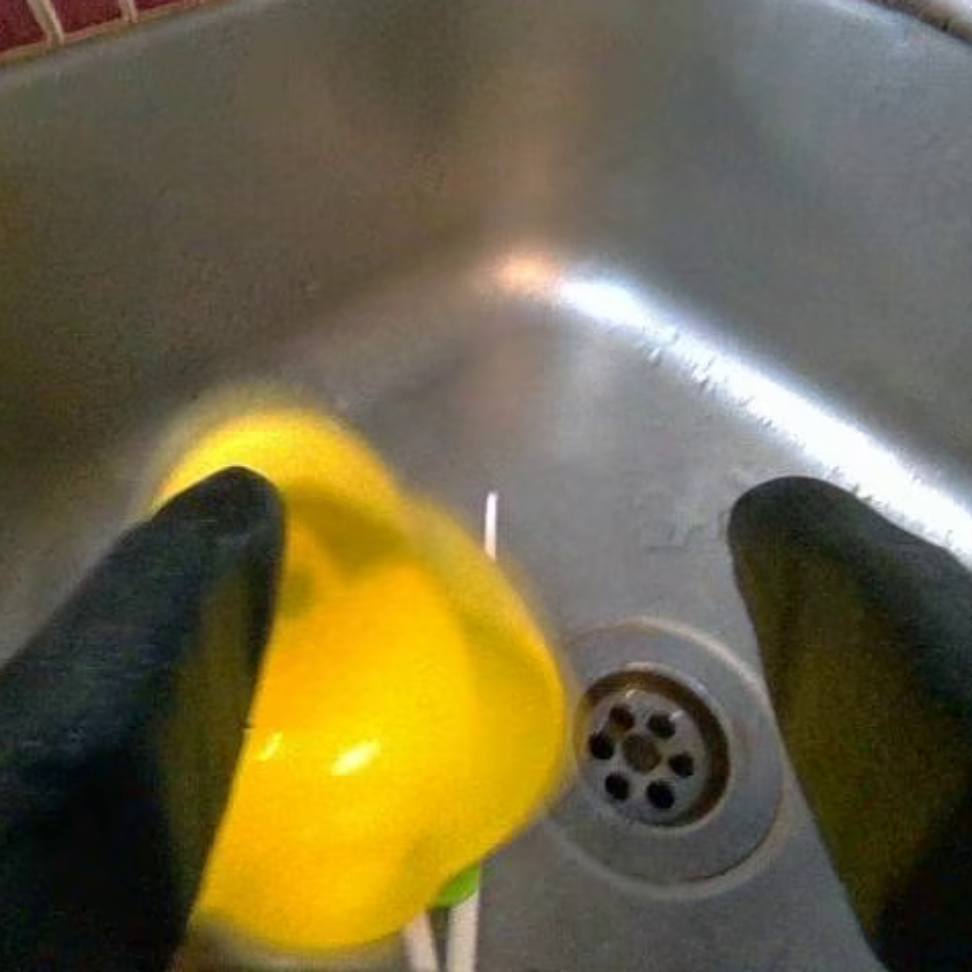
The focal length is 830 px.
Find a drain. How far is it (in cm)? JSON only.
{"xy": [657, 745], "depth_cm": 26.2}
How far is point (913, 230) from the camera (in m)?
0.252
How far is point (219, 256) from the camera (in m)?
0.255
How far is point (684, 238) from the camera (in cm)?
30.9
